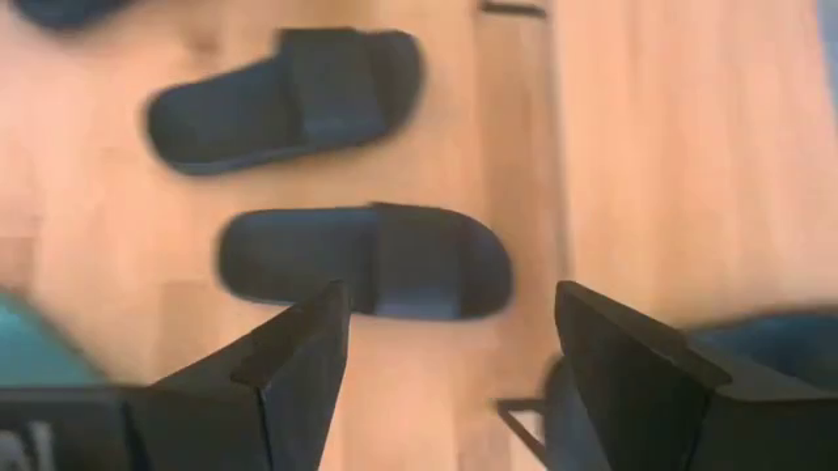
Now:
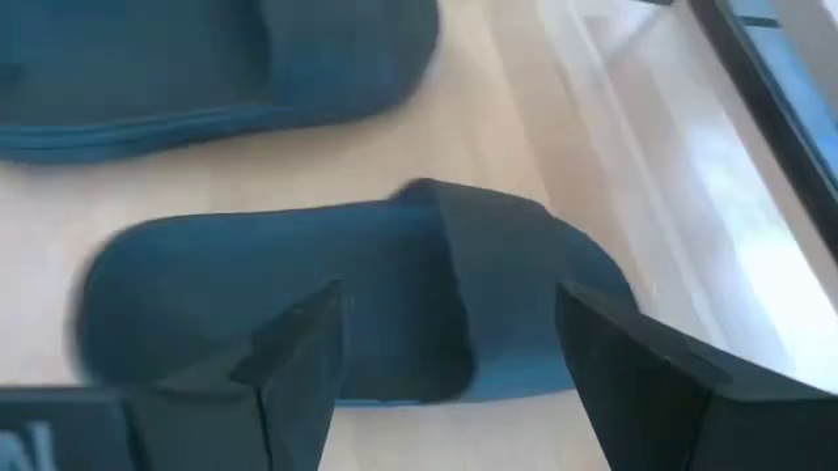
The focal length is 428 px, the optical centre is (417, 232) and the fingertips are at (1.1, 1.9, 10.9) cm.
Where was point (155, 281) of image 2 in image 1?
[249, 248]
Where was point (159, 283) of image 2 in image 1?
[251, 248]
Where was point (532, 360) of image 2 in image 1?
[425, 301]
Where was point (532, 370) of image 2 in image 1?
[425, 306]
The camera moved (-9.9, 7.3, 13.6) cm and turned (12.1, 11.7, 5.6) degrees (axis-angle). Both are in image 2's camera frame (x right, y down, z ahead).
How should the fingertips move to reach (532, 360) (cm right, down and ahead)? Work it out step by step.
In image 1: (425, 301)
Lens distortion: small
Corrected for the turn = (425, 301) rotated by (-12.1, -11.7, -5.6) degrees = (346, 404)
Disparity in x = 346 − 532 = -186 px
Pixels from centre = 346 − 417 = -71 px
Depth = (focal length × move right − pixels from centre × move ahead) ÷ disparity = (428 × (-9.9) − (-71) × 13.6) ÷ (-186) = (-4237.2 − (-965.6)) ÷ (-186) = -3271.6 ÷ (-186) = 17.6 cm
Right of the camera = (x − centre x) × depth ÷ focal length = (532 − 417) × 17.6 ÷ 428 = 4.7 cm
Down from the camera = (y − centre y) × depth ÷ focal length = (360 − 232) × 17.6 ÷ 428 = 5.3 cm
From the fingertips = (right, down, depth) − fingertips = (4.7, 5.3, 17.6) − (1.1, 1.9, 10.9) = (3.6, 3.4, 6.7) cm
Would closing now pinch that exact spot? no
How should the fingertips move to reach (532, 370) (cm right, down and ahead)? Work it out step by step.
In image 1: (425, 306)
Lens distortion: small
Corrected for the turn = (425, 306) rotated by (-12.1, -11.7, -5.6) degrees = (347, 410)
Disparity in x = 347 − 532 = -185 px
Pixels from centre = 347 − 417 = -70 px
Depth = (focal length × move right − pixels from centre × move ahead) ÷ disparity = (428 × (-9.9) − (-70) × 13.6) ÷ (-185) = (-4237.2 − (-952)) ÷ (-185) = -3285.2 ÷ (-185) = 17.8 cm
Right of the camera = (x − centre x) × depth ÷ focal length = (532 − 417) × 17.8 ÷ 428 = 4.8 cm
Down from the camera = (y − centre y) × depth ÷ focal length = (370 − 232) × 17.8 ÷ 428 = 5.7 cm
From the fingertips = (right, down, depth) − fingertips = (4.8, 5.7, 17.8) − (1.1, 1.9, 10.9) = (3.7, 3.8, 6.9) cm
Would closing now pinch that exact spot? no
